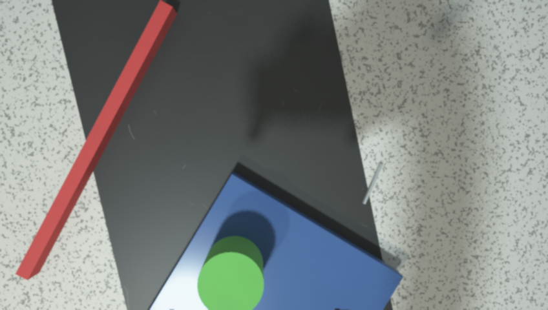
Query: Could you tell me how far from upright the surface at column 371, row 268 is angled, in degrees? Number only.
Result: 90
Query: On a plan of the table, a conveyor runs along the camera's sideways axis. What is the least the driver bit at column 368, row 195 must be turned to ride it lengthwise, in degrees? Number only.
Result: 67
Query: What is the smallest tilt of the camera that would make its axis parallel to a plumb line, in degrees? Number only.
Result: 3
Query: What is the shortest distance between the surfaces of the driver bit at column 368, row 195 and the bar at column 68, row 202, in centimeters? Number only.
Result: 19.0
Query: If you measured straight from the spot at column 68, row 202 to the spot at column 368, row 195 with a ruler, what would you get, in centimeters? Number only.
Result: 22.3
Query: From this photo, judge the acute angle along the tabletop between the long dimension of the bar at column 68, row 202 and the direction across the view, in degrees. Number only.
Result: 62
